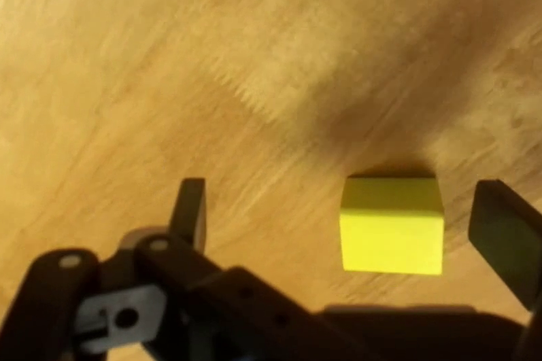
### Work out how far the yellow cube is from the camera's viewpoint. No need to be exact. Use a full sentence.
The yellow cube appears at a camera distance of 0.17 meters.

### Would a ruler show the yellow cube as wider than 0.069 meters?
no

